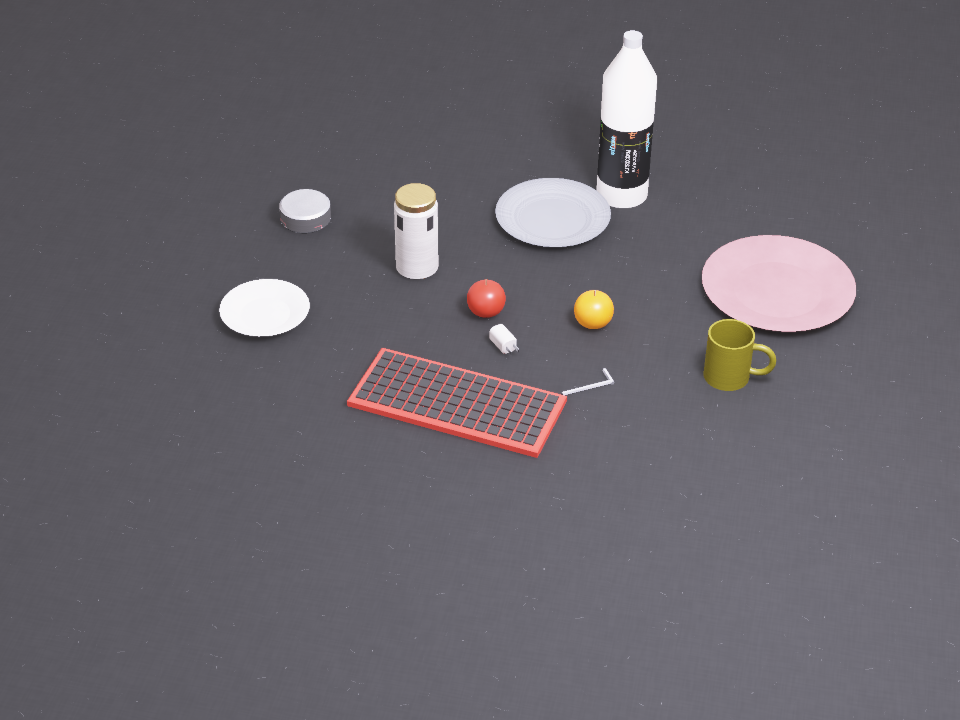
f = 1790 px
The bottle seen at (626, 125) is how far from the camera? Answer in feet. Round it.
Answer:
~10 ft.
How far is the hex key seen at (591, 386) from where the picture was taken? Answer in feet. Round it.
Answer:
~9 ft.
Tell me how far into the scene the plate seen at (264, 307) sits, measured from the camera. Answer in feet. Round it.
Answer:
~9 ft.
Say the depth of the keyboard seen at (458, 402). Answer in feet. Round it.
Answer:
~9 ft.
Is point (604, 202) less than 6 ft from the camera?
Answer:
No.
Tell me how far it is between the plate seen at (264, 307) and the hex key seen at (591, 386). Answer in feet. Round it.
Answer:
~2 ft.
please estimate depth for point (379, 83)
Answer in feet. Round it.
Answer:
~11 ft.
I want to know how far point (418, 208) is from the camera. Answer in feet. Round it.
Answer:
~9 ft.
